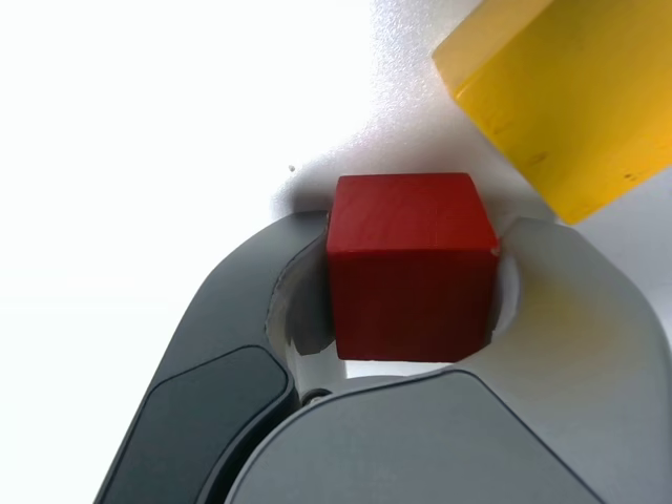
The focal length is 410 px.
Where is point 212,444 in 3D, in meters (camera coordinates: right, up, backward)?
(-0.018, -0.029, -0.062)

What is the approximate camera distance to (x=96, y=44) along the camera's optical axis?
0.365 feet

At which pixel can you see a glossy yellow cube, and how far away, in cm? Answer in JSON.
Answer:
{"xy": [557, 95], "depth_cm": 7.1}

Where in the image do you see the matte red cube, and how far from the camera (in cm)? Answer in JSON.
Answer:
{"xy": [408, 263], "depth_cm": 9.6}

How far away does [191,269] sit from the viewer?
0.513ft

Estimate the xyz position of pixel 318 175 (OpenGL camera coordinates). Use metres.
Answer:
(-0.004, 0.024, -0.128)

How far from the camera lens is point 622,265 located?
0.448 feet

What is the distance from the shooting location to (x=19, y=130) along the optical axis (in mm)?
129

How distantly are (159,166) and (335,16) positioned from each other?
7.1 cm

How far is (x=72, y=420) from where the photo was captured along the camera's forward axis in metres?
0.234

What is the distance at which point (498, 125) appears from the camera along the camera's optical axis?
75 millimetres

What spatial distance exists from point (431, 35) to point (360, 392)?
8.8 cm

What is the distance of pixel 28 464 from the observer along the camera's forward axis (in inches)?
10.83

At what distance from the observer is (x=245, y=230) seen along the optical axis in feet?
0.469

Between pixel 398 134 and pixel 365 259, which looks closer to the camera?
pixel 365 259

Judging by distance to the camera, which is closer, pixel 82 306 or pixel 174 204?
pixel 174 204

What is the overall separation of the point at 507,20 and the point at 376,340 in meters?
0.079

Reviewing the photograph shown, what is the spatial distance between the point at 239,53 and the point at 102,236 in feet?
0.288

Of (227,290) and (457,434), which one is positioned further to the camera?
(227,290)
